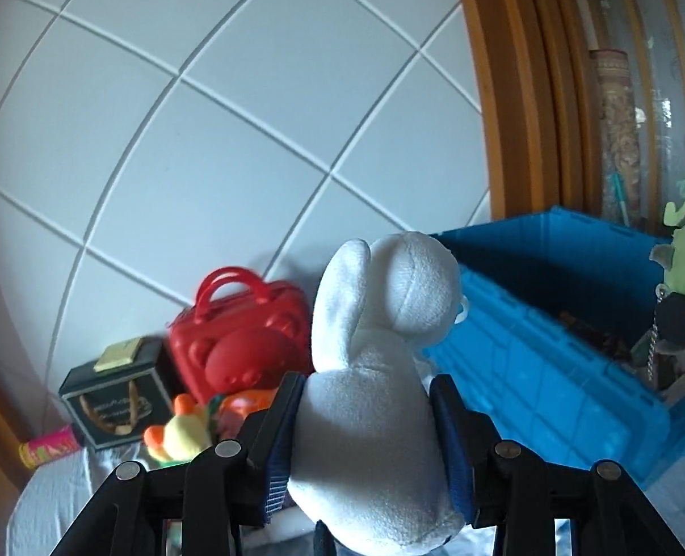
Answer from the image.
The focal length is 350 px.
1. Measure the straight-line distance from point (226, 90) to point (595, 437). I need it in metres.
0.832 m.
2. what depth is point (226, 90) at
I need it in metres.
0.649 m.
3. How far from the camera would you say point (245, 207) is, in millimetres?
738 mm.
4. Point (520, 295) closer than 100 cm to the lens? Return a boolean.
True
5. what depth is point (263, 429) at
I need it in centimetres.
8.7 cm.
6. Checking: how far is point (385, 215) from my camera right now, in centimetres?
85.7 cm.
